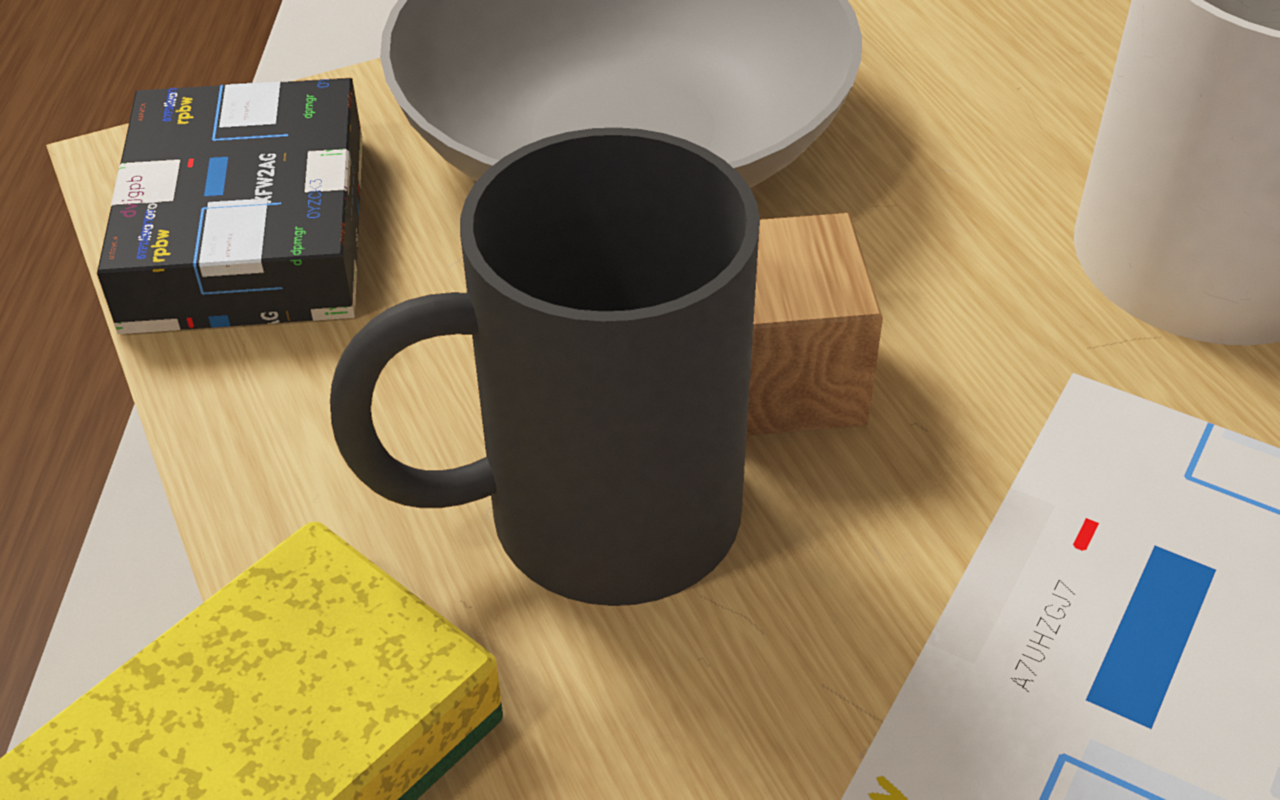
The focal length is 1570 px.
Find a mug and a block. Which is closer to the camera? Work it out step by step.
Mug: at (585, 389), depth ≈ 35.0 cm
Block: at (812, 327), depth ≈ 41.9 cm
Comparison: 35.0 < 41.9
Answer: mug
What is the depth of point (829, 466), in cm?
44.0
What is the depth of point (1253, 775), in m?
0.372
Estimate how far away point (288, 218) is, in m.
0.476
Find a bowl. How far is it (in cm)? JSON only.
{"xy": [622, 73], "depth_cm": 56.5}
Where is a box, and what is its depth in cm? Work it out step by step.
Position in the image: (235, 207)
Edges: (109, 213), (359, 198)
Apparent size = √((359 − 109)² + (213 − 198)²) = 250 px
Real size ≈ 7.5 cm
Distance = focal length × real size ÷ apparent size = 1570 × 7.5 ÷ 250 = 47.1 cm
